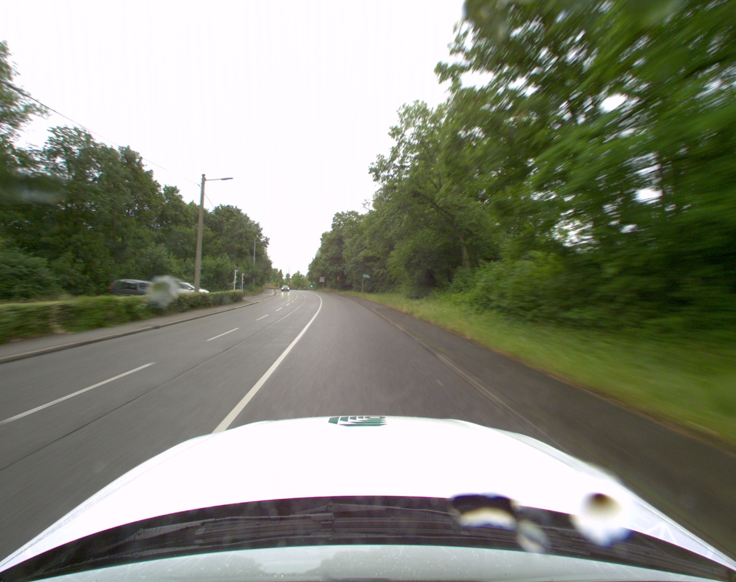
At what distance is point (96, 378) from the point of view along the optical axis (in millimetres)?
5741

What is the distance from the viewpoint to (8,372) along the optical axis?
6.19 meters

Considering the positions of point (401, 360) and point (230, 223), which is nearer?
point (401, 360)

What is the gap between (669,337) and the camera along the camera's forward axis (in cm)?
716

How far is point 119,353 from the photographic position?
793 cm

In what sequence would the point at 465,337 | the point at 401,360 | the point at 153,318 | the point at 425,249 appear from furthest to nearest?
the point at 425,249 → the point at 153,318 → the point at 465,337 → the point at 401,360

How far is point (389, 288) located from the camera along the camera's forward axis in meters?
44.0

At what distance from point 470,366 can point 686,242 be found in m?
5.09

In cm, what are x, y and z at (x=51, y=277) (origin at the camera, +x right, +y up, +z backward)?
(-2361, 101, -2489)

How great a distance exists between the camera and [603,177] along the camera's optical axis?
5.29 metres

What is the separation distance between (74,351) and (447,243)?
69.7 feet

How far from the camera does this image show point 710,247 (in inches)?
270

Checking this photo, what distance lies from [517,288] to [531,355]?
6.10 meters

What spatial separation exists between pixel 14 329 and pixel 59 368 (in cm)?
414

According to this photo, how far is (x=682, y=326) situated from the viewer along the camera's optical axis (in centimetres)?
698

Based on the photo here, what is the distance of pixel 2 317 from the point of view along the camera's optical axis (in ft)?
27.5

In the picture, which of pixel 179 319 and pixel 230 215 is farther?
pixel 230 215

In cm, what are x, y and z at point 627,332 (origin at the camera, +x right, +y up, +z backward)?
(584, -92, -816)

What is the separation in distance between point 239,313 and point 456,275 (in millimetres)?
13113

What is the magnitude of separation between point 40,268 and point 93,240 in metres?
5.34

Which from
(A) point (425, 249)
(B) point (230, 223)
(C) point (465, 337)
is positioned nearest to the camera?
(C) point (465, 337)

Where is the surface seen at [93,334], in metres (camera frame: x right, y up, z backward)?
(-8.49, -1.32, -10.41)

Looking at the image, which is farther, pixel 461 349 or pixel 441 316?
pixel 441 316
